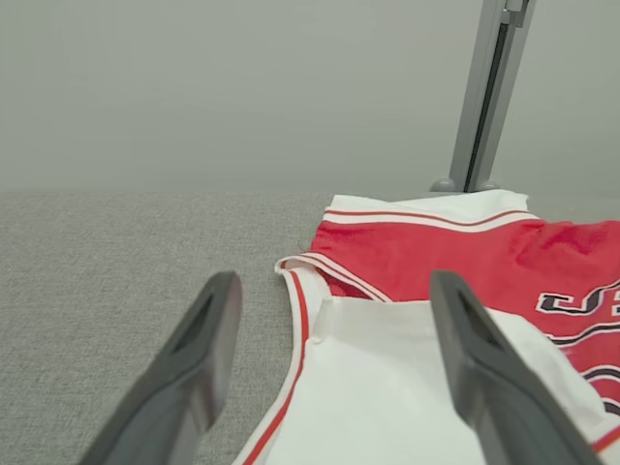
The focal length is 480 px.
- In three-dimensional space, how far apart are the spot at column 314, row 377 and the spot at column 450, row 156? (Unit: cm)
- Roughly 61.2 centimeters.
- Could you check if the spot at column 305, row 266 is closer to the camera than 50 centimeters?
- Yes.
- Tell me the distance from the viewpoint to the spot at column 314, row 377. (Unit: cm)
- About 21.6 centimeters from the camera.
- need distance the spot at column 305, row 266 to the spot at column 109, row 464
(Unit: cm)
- ~23.4 centimeters
